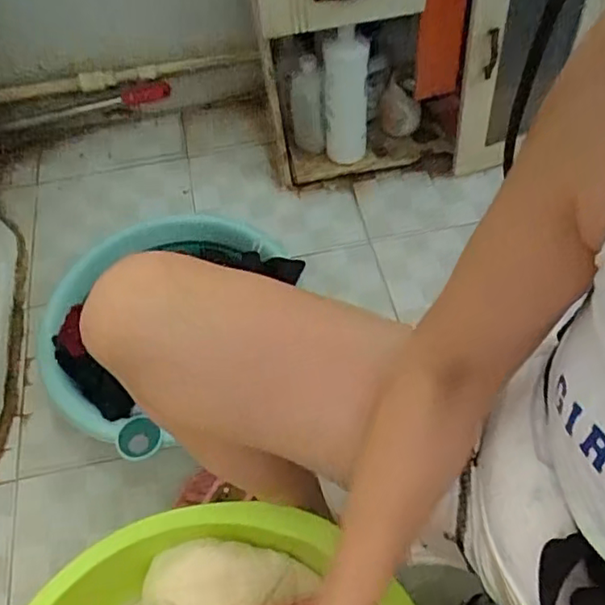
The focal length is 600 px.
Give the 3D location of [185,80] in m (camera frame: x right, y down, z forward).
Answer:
(-0.216, -0.413, 1.114)

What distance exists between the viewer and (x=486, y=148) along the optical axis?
3.307 ft

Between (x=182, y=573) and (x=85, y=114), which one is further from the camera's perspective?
(x=85, y=114)

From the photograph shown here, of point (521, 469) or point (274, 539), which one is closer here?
point (521, 469)

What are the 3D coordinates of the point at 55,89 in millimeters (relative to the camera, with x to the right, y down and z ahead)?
(-425, -367, 1032)

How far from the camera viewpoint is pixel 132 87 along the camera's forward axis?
1.081 metres

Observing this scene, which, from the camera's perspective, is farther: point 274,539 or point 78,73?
point 78,73

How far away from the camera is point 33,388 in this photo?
3.019 ft

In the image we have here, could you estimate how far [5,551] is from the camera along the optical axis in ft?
2.631

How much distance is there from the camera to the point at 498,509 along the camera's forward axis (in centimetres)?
41.0

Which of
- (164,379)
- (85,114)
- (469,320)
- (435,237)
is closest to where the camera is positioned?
(469,320)

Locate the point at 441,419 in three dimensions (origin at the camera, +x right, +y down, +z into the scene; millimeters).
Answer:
(99, 83, 428)

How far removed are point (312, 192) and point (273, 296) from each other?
597mm

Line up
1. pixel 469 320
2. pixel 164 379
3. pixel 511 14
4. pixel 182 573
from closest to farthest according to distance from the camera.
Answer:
1. pixel 469 320
2. pixel 164 379
3. pixel 182 573
4. pixel 511 14

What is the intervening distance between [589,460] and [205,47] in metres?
0.970

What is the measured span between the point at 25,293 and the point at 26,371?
147 millimetres

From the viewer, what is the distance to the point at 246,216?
3.897 ft

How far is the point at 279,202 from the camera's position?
1.185m

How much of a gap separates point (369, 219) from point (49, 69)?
0.582 meters

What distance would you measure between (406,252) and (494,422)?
0.554 m

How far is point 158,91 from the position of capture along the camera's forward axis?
1.108 metres

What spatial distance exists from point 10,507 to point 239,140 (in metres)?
0.715

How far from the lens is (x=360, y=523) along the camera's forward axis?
1.466ft
